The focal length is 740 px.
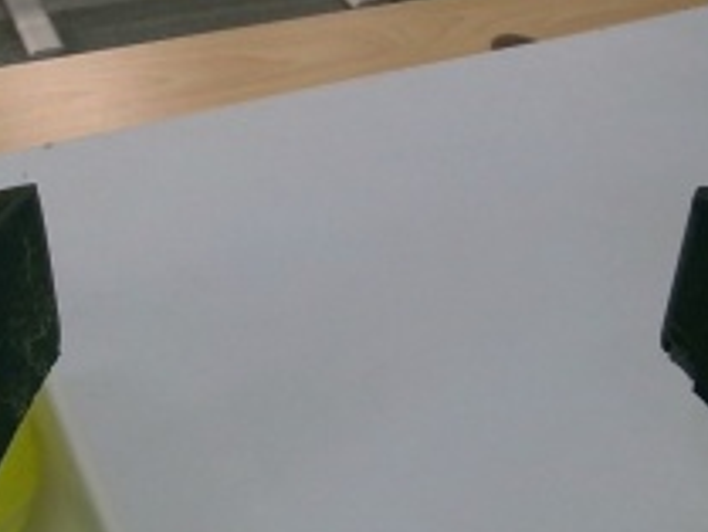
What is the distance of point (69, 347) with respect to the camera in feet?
0.923

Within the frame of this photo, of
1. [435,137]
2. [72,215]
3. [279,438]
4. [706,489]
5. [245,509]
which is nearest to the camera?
[245,509]

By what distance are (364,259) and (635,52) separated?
30.5 centimetres

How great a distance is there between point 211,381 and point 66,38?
1.428 m

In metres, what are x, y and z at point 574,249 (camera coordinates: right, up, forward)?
(0.108, 0.008, 0.371)

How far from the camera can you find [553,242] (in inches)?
14.61

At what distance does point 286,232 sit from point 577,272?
0.464 feet

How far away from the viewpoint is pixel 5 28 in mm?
1503

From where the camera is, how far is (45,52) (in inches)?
55.63

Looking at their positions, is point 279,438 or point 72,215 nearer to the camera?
point 279,438

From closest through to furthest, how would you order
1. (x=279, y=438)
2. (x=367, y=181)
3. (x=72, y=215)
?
(x=279, y=438) < (x=72, y=215) < (x=367, y=181)

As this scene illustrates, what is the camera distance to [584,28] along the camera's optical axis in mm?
586

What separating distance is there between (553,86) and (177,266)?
0.915 feet

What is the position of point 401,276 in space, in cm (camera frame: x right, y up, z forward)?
(2.1, -0.5, 33.3)

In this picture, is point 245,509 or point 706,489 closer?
point 245,509

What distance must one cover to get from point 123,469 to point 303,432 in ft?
0.213

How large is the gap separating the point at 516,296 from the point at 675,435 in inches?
3.43

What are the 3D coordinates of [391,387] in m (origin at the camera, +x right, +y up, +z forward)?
(0.014, -0.048, 0.290)

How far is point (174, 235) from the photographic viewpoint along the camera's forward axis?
0.333 metres

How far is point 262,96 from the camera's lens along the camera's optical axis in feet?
1.478

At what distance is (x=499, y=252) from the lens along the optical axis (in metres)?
0.357

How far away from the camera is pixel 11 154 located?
0.346 meters
